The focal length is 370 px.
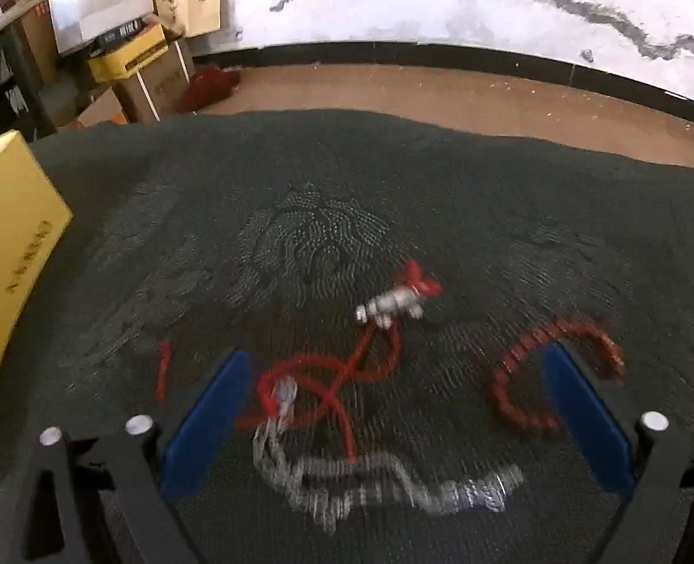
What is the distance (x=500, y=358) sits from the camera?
16.0cm

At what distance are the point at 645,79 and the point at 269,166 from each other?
1522 mm

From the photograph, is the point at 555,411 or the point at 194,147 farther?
the point at 194,147

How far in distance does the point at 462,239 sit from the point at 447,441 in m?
0.113

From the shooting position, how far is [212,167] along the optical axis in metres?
0.272

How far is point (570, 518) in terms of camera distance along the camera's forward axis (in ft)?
0.365

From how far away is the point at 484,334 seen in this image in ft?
0.551

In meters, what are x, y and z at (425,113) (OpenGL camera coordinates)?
(0.238, 0.529, -1.030)

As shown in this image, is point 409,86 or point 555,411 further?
point 409,86

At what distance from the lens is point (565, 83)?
3.447ft

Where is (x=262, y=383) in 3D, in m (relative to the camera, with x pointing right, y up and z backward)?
(-0.042, -0.050, -0.171)

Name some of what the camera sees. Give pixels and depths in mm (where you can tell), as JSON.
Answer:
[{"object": "tangled red cord", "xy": [336, 379]}, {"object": "red bead bracelet", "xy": [507, 367]}, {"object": "dark cloth", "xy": [455, 189], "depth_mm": 223}]

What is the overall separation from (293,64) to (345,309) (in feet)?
4.978

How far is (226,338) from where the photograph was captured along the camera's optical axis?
0.188 m

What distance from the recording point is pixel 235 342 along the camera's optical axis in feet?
0.608

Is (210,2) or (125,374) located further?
(210,2)

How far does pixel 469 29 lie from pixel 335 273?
1308 mm

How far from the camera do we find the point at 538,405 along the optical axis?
0.471ft
